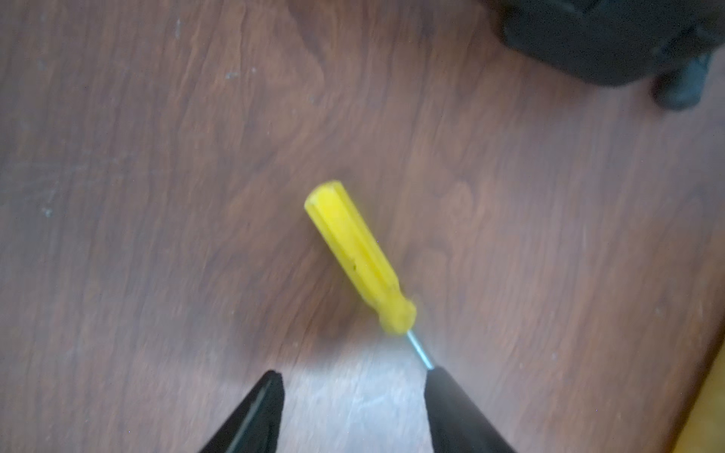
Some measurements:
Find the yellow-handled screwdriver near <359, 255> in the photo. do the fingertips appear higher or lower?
lower
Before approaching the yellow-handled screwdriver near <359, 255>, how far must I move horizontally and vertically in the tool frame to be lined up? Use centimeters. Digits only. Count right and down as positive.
(0.1, -3.2)
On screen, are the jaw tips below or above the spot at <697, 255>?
below
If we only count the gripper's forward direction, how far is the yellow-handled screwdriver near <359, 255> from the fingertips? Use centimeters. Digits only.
2.8
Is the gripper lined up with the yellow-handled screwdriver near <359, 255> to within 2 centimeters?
no
